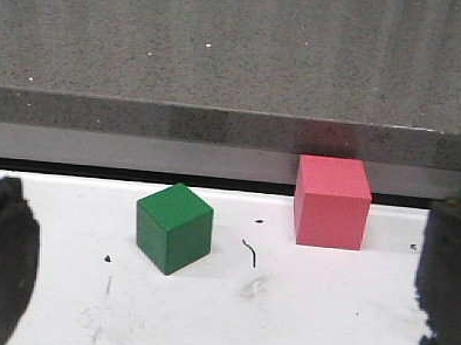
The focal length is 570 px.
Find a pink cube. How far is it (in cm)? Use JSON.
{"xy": [331, 192], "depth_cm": 50.4}
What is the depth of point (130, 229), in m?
0.527
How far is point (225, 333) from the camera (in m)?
0.436
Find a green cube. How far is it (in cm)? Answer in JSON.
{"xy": [173, 216], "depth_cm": 47.3}
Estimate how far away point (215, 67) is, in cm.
63.0
